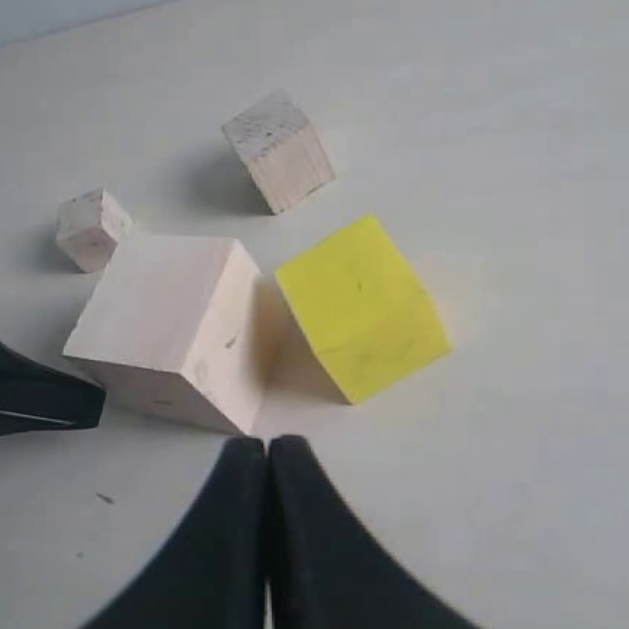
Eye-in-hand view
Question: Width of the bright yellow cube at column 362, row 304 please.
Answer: 6 centimetres

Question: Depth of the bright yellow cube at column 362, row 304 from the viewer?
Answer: 34 centimetres

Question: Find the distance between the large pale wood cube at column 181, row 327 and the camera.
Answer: 35 centimetres

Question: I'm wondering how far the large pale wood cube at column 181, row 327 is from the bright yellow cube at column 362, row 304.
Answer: 9 centimetres

